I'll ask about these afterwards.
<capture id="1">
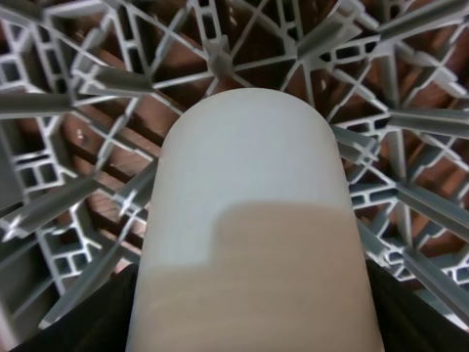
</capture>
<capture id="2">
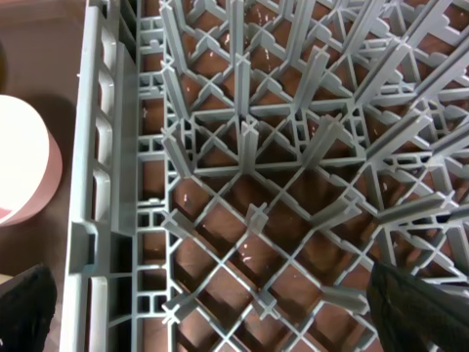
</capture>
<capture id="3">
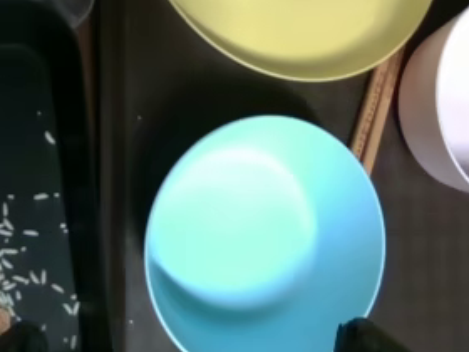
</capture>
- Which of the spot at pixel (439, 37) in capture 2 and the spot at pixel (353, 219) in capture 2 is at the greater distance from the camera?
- the spot at pixel (439, 37) in capture 2
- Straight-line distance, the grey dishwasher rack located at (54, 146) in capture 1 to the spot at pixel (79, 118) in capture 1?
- 2.5 centimeters
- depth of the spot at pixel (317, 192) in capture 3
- 29.1 centimeters
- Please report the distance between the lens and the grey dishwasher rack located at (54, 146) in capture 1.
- 21.2 centimeters
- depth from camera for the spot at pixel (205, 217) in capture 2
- 27.5 centimeters
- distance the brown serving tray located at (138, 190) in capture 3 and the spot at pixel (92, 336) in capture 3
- 7.3 centimeters
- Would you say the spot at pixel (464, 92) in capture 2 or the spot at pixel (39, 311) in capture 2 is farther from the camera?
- the spot at pixel (464, 92) in capture 2
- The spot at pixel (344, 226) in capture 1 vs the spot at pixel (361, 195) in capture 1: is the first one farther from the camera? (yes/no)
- no
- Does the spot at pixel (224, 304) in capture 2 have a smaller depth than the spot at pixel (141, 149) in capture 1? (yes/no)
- no
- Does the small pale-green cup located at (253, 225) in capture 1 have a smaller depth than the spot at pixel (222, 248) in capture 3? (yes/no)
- yes
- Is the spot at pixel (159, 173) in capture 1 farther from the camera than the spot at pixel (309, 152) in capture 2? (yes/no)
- no
